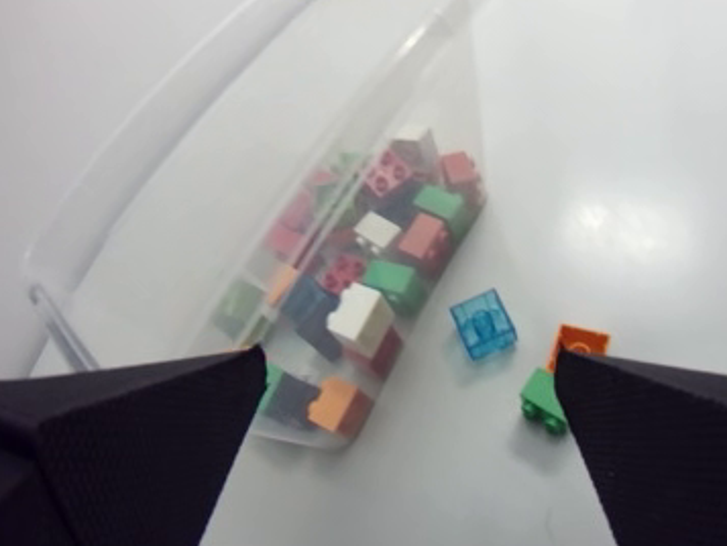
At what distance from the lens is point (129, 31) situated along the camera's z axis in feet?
1.587

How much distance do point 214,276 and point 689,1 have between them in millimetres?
600

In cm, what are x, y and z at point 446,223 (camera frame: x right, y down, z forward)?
(5.5, -3.3, 30.1)

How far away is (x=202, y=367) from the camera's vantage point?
0.267 ft

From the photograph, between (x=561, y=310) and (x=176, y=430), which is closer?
(x=176, y=430)

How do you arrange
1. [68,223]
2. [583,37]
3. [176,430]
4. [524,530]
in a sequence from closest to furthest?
[176,430] → [524,530] → [68,223] → [583,37]

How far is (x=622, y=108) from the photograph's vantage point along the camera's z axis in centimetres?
33.9

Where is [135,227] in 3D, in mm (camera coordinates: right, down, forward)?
(-152, -28, 279)

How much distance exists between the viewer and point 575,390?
0.093 metres

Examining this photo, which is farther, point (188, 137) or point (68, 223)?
point (188, 137)

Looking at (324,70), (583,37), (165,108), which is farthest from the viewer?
(583,37)

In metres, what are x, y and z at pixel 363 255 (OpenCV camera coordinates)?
(0.000, -0.009, 0.231)

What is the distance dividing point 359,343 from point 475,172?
147mm

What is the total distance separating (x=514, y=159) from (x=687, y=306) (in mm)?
183

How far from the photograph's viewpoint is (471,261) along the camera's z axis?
32.2 centimetres

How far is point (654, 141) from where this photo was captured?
0.310 meters

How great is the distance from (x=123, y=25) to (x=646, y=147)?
1.986ft

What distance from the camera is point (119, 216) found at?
26.9cm

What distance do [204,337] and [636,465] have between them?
0.122 meters

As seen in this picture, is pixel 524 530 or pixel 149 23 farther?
pixel 149 23

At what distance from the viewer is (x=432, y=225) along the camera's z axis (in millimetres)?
285

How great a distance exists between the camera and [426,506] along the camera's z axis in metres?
0.247

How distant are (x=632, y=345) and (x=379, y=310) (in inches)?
6.17
